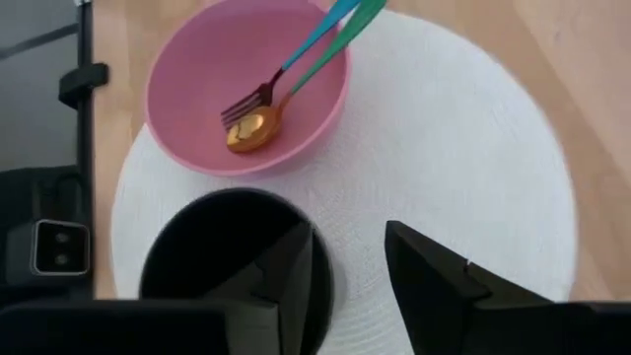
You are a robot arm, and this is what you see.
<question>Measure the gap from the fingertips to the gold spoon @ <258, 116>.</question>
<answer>0.176 m</answer>
